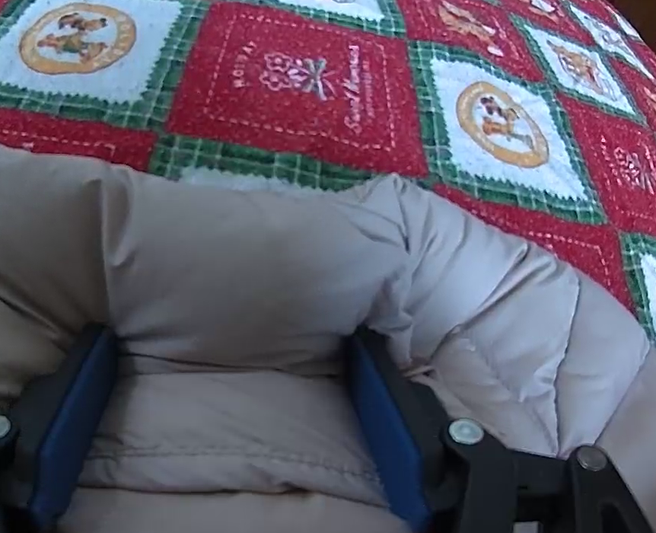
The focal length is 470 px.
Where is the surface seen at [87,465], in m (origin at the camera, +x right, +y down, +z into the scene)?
(-0.047, 0.043, 0.081)

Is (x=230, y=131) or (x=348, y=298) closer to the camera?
(x=348, y=298)

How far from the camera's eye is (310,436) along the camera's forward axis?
0.095 meters

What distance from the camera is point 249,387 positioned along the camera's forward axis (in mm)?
101

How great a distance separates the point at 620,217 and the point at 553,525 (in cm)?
17.1

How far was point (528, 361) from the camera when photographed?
0.111 m

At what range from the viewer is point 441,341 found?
0.392 feet

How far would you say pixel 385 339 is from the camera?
0.368 feet

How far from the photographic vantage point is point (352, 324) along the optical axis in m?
0.111

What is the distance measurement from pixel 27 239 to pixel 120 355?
36 millimetres

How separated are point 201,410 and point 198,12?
0.564 ft

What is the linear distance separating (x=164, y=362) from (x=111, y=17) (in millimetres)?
154

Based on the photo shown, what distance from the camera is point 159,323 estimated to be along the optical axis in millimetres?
100

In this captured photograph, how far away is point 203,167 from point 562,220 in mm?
142

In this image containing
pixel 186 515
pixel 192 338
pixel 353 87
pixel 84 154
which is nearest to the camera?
pixel 186 515

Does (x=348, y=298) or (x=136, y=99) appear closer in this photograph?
(x=348, y=298)

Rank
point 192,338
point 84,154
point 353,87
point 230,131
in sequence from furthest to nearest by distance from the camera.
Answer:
point 353,87 > point 230,131 > point 84,154 > point 192,338

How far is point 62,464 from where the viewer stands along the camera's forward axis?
6.6 centimetres

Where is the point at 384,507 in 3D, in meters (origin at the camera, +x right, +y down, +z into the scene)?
(0.014, 0.050, 0.089)

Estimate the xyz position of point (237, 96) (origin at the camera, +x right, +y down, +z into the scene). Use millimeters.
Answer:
(-32, -62, 160)

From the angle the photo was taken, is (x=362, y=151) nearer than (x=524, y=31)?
Yes

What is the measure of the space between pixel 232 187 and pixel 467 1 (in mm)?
239

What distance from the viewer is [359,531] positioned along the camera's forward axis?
84 millimetres
